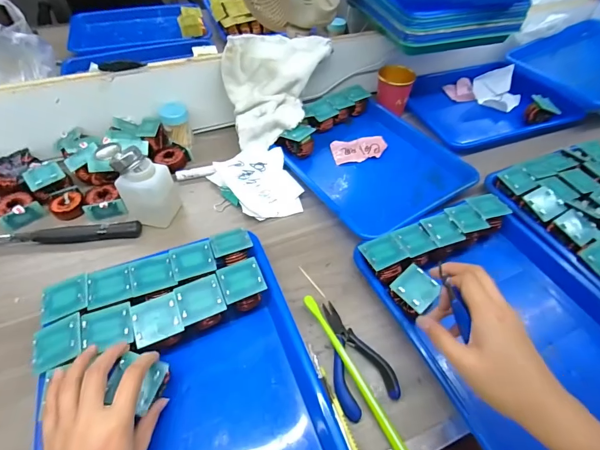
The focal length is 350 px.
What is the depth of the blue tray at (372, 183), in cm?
60.3
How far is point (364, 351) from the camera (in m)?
0.381
